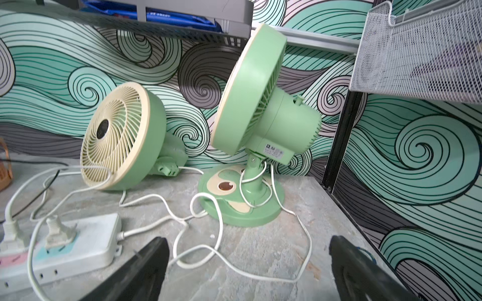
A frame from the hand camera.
Query: Is the separation between the power strip and the tool tip below 70 centimetres? Reply YES or NO.
Result: YES
